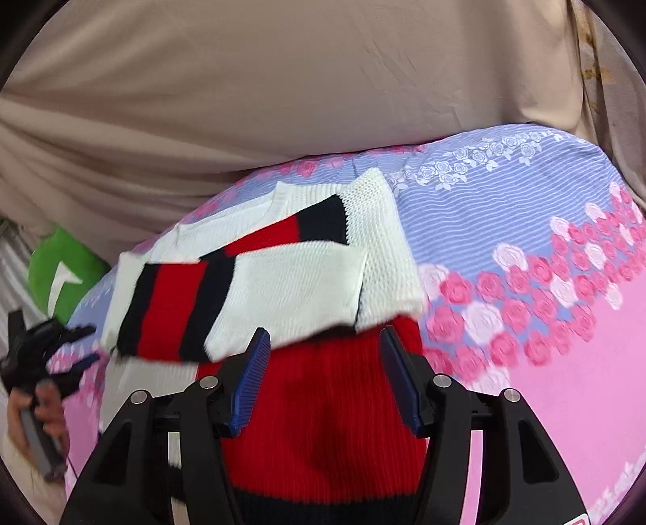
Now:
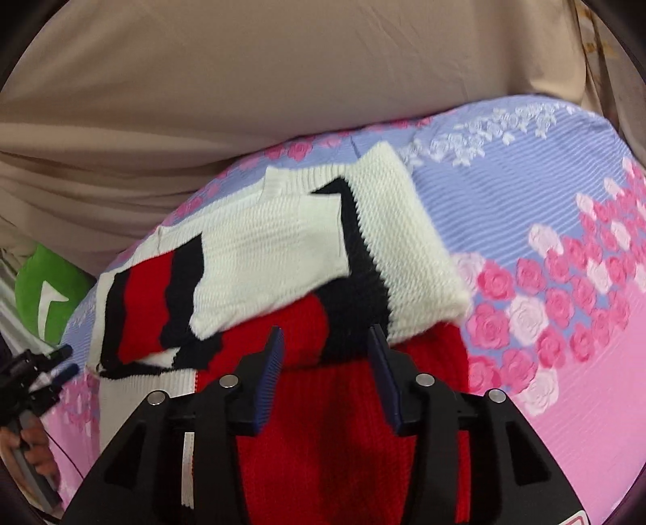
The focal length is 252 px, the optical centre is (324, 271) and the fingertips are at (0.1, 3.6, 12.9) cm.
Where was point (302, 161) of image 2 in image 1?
[308, 178]
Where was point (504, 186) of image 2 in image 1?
[480, 208]
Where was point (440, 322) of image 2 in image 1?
[399, 315]
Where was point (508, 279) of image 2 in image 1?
[467, 287]
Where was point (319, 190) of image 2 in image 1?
[318, 204]
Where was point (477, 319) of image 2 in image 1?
[435, 318]
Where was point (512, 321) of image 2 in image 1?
[467, 322]
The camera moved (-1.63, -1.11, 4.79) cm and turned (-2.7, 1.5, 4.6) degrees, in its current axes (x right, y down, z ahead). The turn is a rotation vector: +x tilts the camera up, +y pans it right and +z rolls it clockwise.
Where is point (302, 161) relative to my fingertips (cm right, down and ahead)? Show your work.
Same point in image 1: (308, 178)
Lens distortion: small
Corrected for the turn = (308, 178) rotated by (2.7, -1.5, -4.6) degrees = (293, 166)
Parallax in x = 293 − 302 = -9 px, too small to triangulate
Depth ≈ 30.5 cm
Right of the camera ≈ -2.9 cm
Down from the camera ≈ -14.3 cm
Offset = (right, down, depth) − fingertips = (-2.9, -14.3, 30.5) − (0.1, 3.6, 12.9) = (-3.0, -17.9, 17.6) cm
Is that point where the fingertips would close? no
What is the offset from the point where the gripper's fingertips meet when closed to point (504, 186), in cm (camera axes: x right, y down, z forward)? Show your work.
Same point in image 1: (480, 208)
Lens distortion: too large to triangulate
Depth ≈ 18.9 cm
Right of the camera ≈ 17.7 cm
Down from the camera ≈ -8.3 cm
Offset = (right, down, depth) − fingertips = (17.7, -8.3, 18.9) − (0.1, 3.6, 12.9) = (17.6, -11.9, 6.0) cm
Is that point where the fingertips would close? no
